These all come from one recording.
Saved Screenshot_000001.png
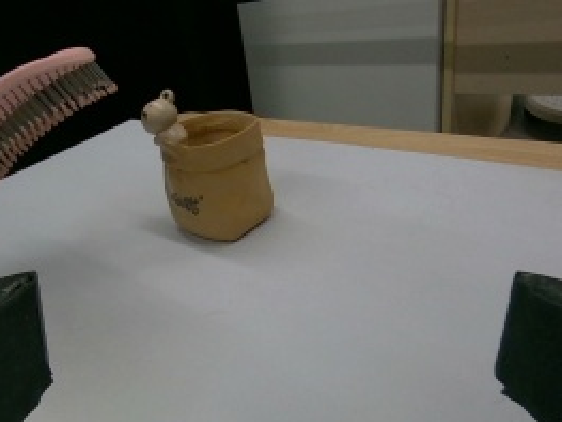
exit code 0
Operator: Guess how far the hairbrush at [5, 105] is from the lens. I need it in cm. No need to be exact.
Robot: roughly 25 centimeters
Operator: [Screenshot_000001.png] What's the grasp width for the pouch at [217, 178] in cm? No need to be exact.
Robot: roughly 7 centimeters
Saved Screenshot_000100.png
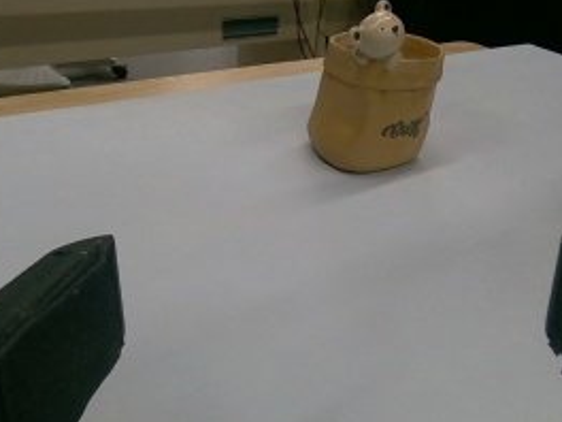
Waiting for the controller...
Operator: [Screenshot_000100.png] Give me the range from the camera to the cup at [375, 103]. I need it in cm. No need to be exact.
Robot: roughly 29 centimeters
